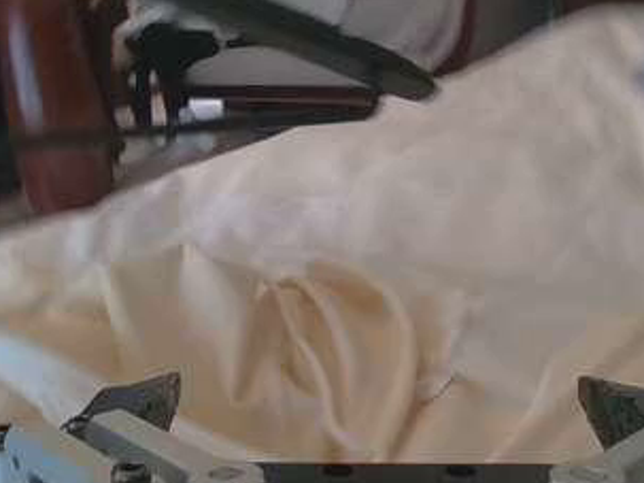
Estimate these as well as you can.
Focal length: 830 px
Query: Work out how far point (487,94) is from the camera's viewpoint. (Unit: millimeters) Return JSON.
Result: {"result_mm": 1037}
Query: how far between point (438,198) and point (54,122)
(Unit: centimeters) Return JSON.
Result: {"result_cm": 45}
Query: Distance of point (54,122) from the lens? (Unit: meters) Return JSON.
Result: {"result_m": 0.87}
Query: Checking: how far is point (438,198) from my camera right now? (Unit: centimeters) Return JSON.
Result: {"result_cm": 63}
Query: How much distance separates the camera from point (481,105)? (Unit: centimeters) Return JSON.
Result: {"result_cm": 95}
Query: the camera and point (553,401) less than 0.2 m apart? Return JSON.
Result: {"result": false}
